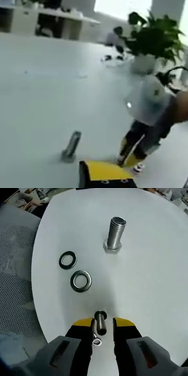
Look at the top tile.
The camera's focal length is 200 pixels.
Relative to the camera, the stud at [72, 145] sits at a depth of 38 cm.
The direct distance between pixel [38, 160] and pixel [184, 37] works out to 279 cm.
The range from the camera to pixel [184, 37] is 259 cm.
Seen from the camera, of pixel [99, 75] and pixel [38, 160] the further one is pixel [99, 75].
